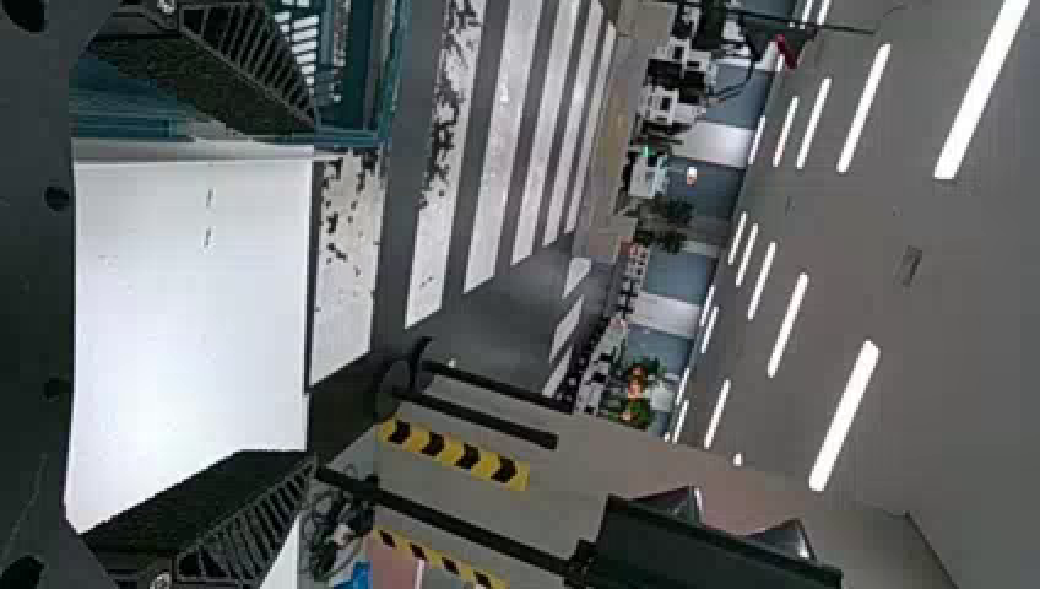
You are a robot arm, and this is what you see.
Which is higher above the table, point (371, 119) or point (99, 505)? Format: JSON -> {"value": "point (371, 119)"}
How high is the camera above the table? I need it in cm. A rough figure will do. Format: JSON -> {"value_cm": 40}
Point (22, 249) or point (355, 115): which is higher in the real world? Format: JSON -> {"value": "point (22, 249)"}
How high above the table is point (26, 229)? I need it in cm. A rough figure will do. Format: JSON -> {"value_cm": 26}
